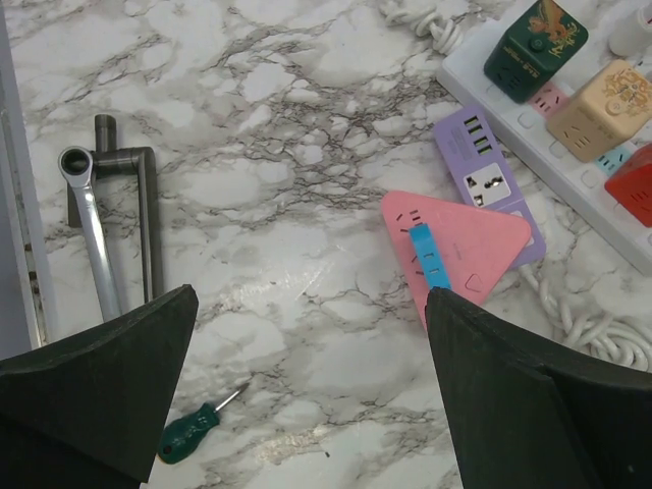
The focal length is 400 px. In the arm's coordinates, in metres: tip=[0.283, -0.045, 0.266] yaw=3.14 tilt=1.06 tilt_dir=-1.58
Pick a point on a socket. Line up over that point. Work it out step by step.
Socket: pixel (479, 241)
Where the gripper would land: (322, 315)
Error right in the image ≈ 0.139 m
Error up in the image ≈ 0.061 m
Image right, in the arm's axes = (cos(yaw), sin(yaw)) = (cos(3.14), sin(3.14)) = (-1.000, 0.002)
Image up, in the arm's axes = (-sin(yaw), cos(yaw)) = (-0.002, -1.000)
Move = error right · image right + error up · image up = 0.139 · (-1.000, 0.002) + 0.061 · (-0.002, -1.000) = (-0.139, -0.061) m
Target = tip + move = (0.283, -0.045) + (-0.139, -0.061) = (0.144, -0.106) m
Length of the move = √((-0.139)² + (-0.061)²) = 0.152 m
Lined up before moving (within 0.02 m)? 0.152 ≥ 0.02, so no
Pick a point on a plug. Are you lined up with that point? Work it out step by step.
Plug: pixel (540, 43)
Where the gripper would land: (322, 315)
Error right in the image ≈ 0.189 m
Error up in the image ≈ 0.225 m
Image right, in the arm's axes = (cos(yaw), sin(yaw)) = (cos(3.14), sin(3.14)) = (-1.000, 0.002)
Image up, in the arm's axes = (-sin(yaw), cos(yaw)) = (-0.002, -1.000)
Move = error right · image right + error up · image up = 0.189 · (-1.000, 0.002) + 0.225 · (-0.002, -1.000) = (-0.189, -0.225) m
Target = tip + move = (0.283, -0.045) + (-0.189, -0.225) = (0.094, -0.270) m
Length of the move = √((-0.189)² + (-0.225)²) = 0.294 m
Lined up (within 0.02 m)? 0.294 ≥ 0.02, so no
